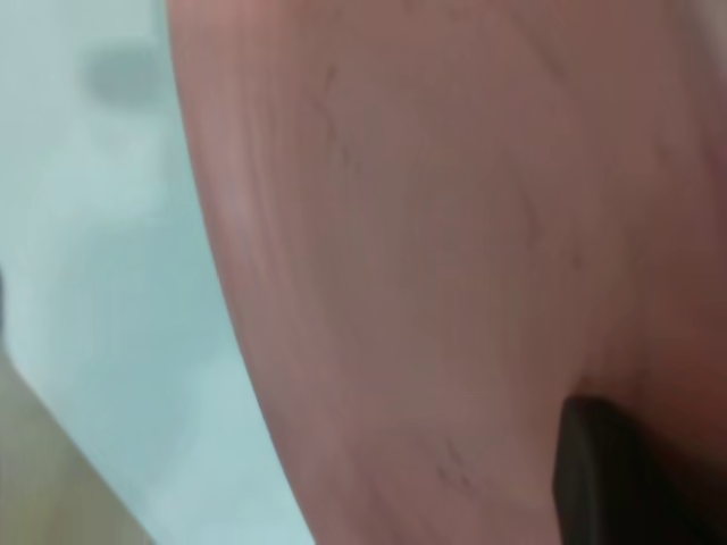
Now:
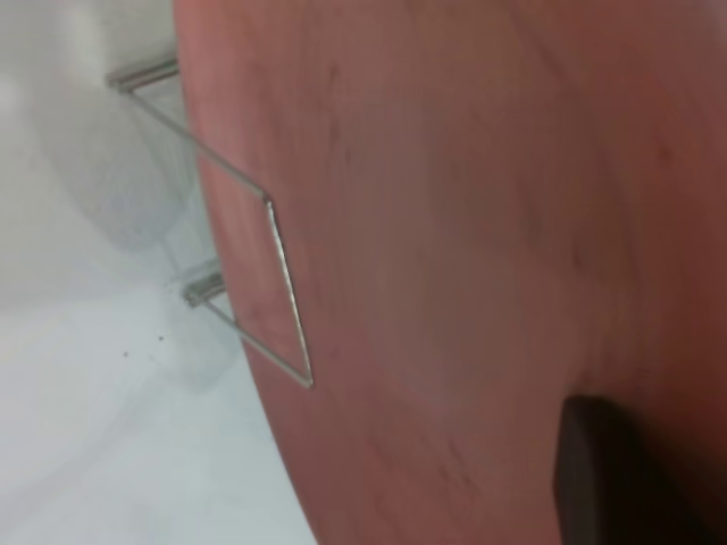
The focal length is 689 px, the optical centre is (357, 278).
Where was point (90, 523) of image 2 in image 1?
[274, 459]
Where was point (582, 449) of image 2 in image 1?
on the gripper
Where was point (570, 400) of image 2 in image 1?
on the gripper
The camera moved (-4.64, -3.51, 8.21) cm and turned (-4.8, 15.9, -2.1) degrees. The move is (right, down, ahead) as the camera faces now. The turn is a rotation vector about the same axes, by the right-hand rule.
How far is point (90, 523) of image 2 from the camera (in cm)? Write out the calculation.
Match in image 1: (274, 459)
Lens distortion: small
With the camera's turn undone = (274, 459) rotated by (4.8, -15.9, 2.1) degrees = (65, 403)
Shift in y = 403 - 523 = -120 px
Pixels from centre = 403 - 278 = 125 px
Depth = (focal length · move down - pixels from centre · move ahead) / shift = (689 · (-3.51) - 125 · 8.21) / (-120) = (-2418.39 - 1026.25) / (-120) = -3444.64 / (-120) = 28.7 cm
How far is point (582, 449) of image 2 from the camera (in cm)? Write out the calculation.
Match in image 1: it moves with the camera, so can't triangulate
Depth ≈ 10.9 cm
